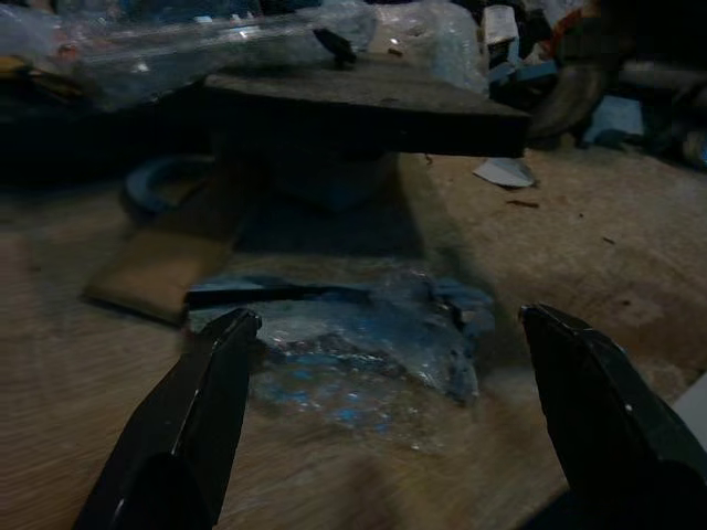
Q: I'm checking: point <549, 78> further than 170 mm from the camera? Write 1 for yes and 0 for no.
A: 1
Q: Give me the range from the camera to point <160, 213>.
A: Point <160, 213> sits about 201 mm away.
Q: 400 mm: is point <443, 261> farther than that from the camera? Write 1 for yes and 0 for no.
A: 0
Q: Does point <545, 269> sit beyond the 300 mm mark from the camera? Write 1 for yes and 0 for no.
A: 0
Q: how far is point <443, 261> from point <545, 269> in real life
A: Just about 52 mm.
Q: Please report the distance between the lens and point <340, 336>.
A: Looks like 163 mm.
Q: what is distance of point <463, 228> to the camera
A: Point <463, 228> sits about 244 mm away.
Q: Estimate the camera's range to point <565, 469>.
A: Maybe 89 mm.
